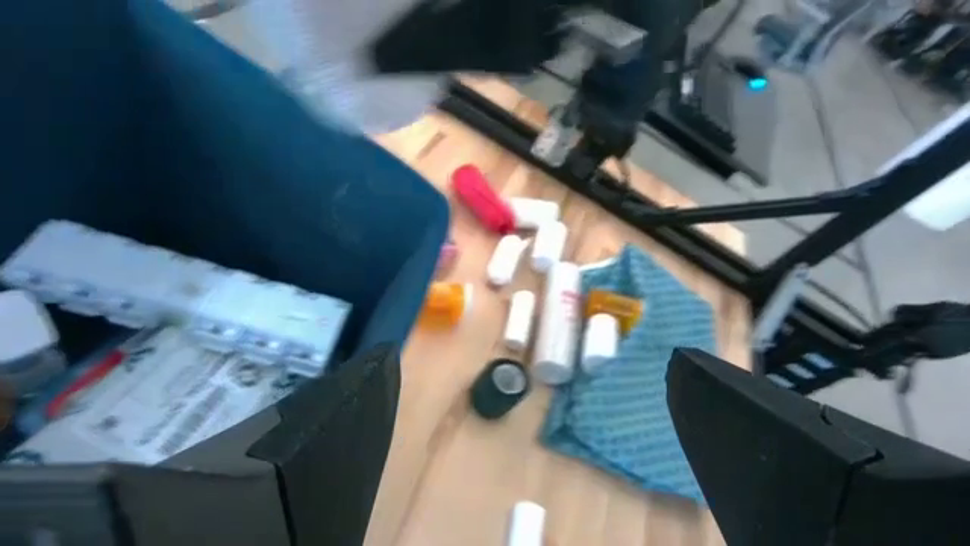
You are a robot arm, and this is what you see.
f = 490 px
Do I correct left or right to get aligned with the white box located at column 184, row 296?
left
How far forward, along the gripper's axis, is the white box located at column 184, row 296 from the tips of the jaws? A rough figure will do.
The white box located at column 184, row 296 is 21 centimetres ahead.
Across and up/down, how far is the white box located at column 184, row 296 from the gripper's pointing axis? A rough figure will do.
You'd move 22 centimetres left and 7 centimetres down.
